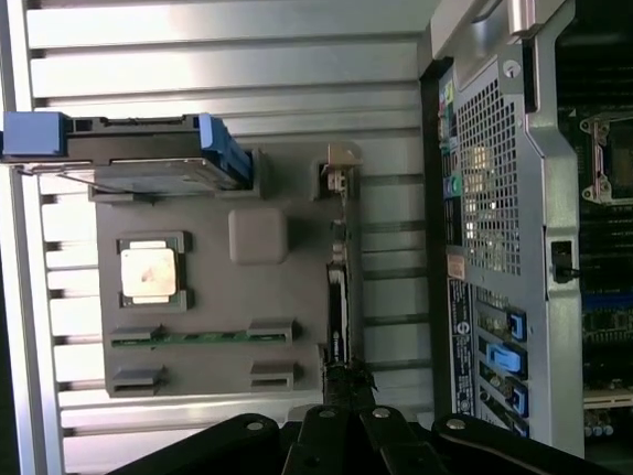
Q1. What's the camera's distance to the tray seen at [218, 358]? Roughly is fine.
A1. approx. 36 centimetres

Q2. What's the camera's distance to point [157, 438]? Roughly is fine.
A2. approx. 37 centimetres

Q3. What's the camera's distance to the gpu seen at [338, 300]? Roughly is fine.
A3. approx. 29 centimetres

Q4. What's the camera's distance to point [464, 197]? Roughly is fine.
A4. approx. 31 centimetres

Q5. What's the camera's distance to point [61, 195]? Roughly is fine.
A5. approx. 37 centimetres

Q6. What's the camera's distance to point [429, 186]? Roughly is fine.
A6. approx. 35 centimetres

